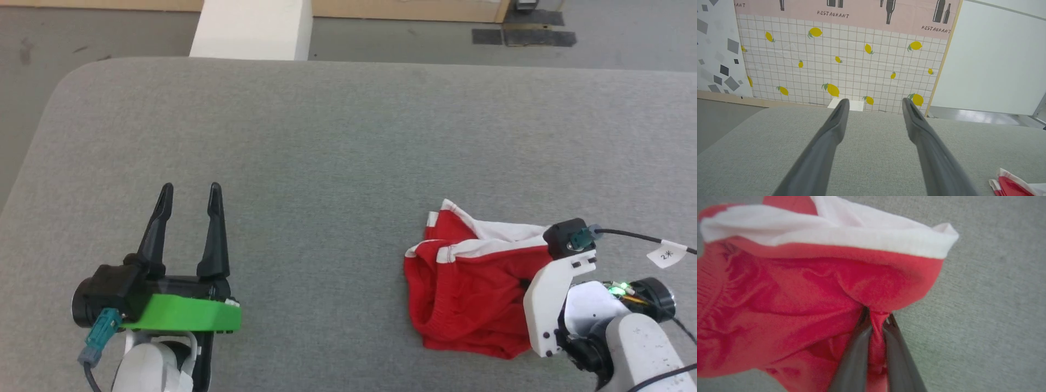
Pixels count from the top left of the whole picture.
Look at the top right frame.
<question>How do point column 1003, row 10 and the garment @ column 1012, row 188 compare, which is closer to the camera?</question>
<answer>The garment @ column 1012, row 188</answer>
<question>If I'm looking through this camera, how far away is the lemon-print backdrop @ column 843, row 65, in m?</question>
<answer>0.858 metres</answer>
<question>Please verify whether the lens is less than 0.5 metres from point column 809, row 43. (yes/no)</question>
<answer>No</answer>
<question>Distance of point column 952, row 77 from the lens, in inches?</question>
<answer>42.9 inches</answer>
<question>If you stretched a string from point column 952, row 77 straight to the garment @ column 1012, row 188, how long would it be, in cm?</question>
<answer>99.6 centimetres</answer>
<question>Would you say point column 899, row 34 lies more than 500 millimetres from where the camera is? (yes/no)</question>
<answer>Yes</answer>
